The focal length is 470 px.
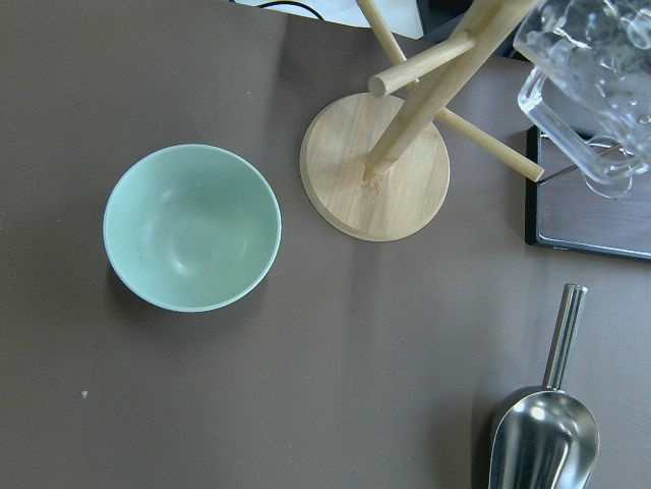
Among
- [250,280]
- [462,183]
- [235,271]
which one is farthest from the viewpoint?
[462,183]

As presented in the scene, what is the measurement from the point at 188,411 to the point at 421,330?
218 millimetres

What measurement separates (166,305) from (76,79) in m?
0.237

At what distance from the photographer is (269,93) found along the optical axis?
18.12 inches

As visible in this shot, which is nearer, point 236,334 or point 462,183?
point 236,334

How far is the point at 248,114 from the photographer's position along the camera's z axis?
17.81 inches

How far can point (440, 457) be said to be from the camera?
42.2 centimetres

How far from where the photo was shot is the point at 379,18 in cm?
31.6

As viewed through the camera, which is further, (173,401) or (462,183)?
(462,183)

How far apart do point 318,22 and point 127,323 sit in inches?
13.65

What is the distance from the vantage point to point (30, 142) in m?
0.412

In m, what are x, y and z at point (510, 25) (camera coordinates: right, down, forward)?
(0.091, -0.108, 0.234)

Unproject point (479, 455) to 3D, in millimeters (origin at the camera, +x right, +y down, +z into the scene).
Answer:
(139, 194, 428)

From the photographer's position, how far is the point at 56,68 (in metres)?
0.428

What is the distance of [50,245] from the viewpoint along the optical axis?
0.399 meters

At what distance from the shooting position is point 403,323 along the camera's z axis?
44.0cm

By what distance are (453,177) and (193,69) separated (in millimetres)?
276

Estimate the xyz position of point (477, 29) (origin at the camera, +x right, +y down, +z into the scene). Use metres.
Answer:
(0.077, -0.109, 0.240)

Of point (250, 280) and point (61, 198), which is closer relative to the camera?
point (250, 280)

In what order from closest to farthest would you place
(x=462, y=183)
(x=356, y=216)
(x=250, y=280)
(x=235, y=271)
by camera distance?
(x=250, y=280), (x=235, y=271), (x=356, y=216), (x=462, y=183)

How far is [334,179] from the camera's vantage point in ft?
1.457

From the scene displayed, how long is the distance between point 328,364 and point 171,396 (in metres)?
0.135

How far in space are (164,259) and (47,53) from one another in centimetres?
22.4
